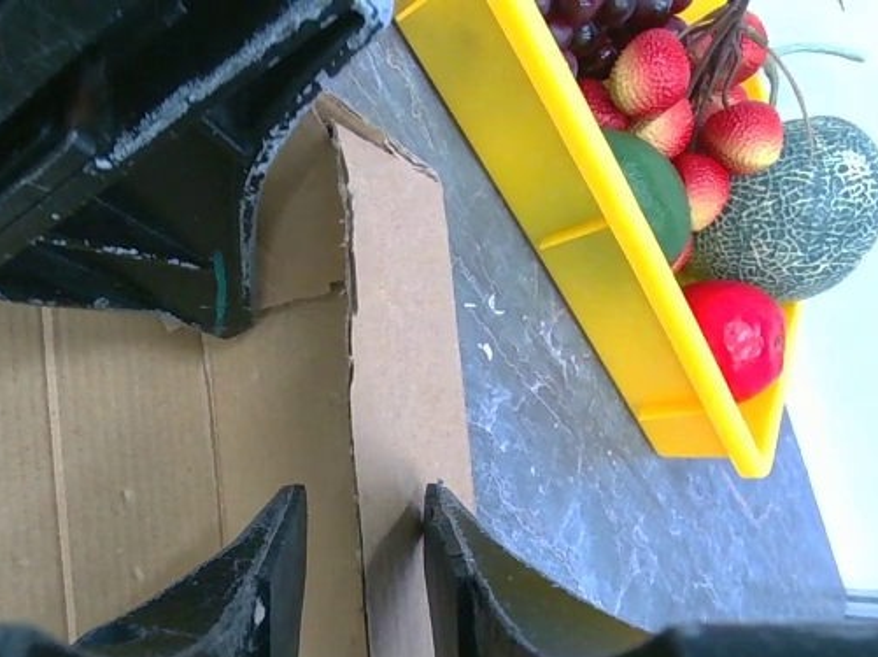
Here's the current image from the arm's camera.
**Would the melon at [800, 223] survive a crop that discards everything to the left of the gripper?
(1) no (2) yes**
(2) yes

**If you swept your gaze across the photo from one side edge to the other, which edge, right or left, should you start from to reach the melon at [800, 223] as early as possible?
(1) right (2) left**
(1) right

